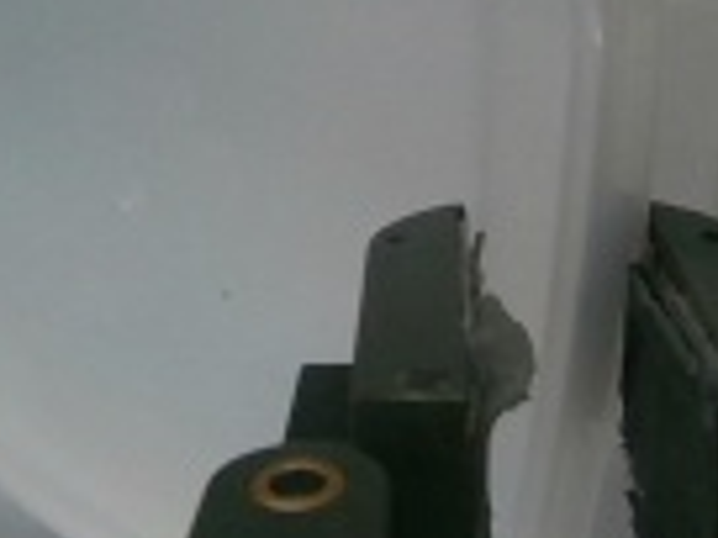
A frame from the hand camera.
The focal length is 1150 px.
I'm checking: pixel (351, 298) further than 10 in from the camera?
Answer:
no
Point to the container, then give the depth in inches. (Use "not visible" if it's out of view.)
Answer:
(203, 55), 5.5 in
Quick check: how far is pixel (593, 403) from pixel (55, 319)? In inches, please. Leave out the unit.
Answer:
3.9
